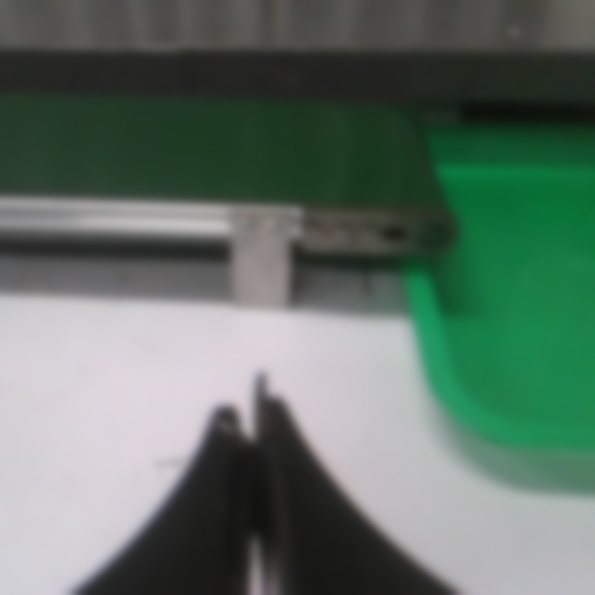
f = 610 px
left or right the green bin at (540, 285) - Right
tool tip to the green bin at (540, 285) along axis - 25.8 centimetres
